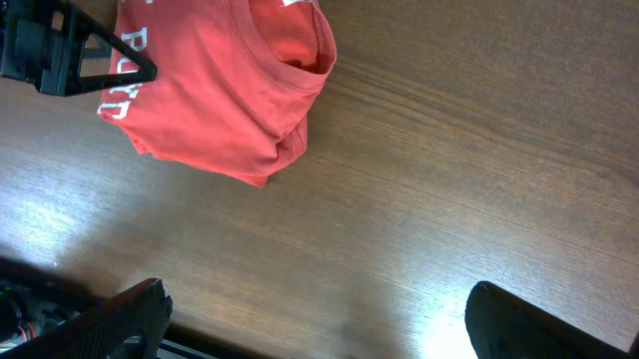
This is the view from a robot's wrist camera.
What's the lateral misalignment of the red fabric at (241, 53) relative to the jaws in m? No need to be exact. Answer: left 0.07 m
Let me know the depth of the red fabric. I need it in m. No need to be exact. Answer: 0.28 m
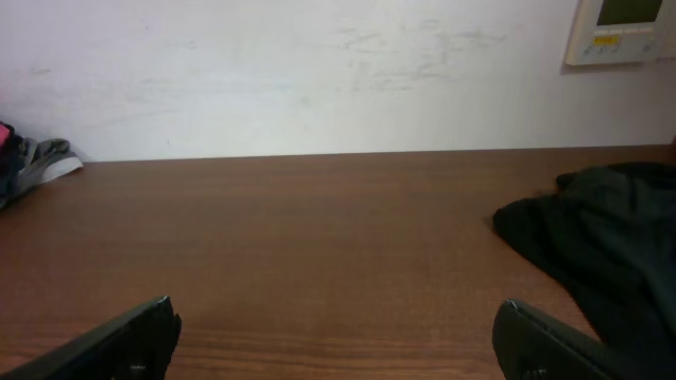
What's the lateral misalignment of the cloth at (593, 232) relative to the jaws in m? No need to be exact. Answer: right 0.27 m
Let me know the depth of the cloth at (593, 232). I need it in m. No need to be exact. Answer: 0.36 m
